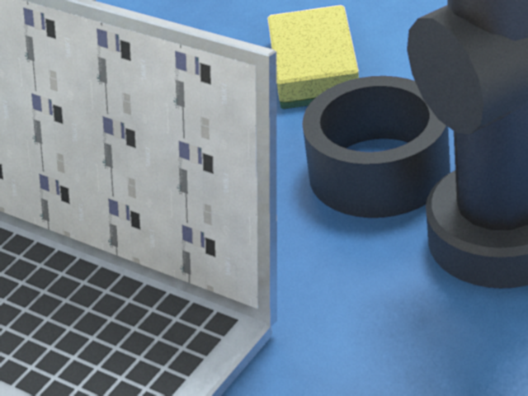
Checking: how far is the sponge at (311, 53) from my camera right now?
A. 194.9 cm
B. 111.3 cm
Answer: B.
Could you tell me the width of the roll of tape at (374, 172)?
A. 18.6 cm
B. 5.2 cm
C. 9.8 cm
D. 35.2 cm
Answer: C.
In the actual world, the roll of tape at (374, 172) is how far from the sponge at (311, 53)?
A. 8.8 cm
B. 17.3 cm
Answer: B.
